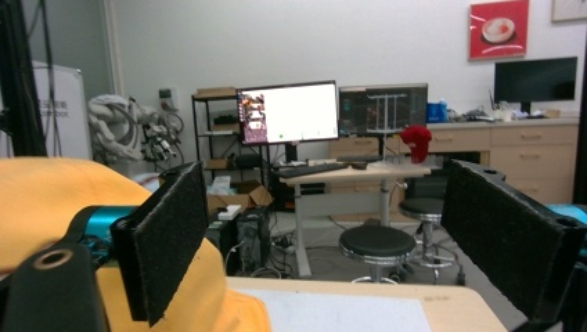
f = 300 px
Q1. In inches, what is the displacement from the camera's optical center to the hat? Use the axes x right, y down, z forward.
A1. 25.7, -6.1, 62.2

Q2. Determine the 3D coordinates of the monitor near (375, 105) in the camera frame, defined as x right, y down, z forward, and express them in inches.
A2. 20.1, -14.6, 73.5

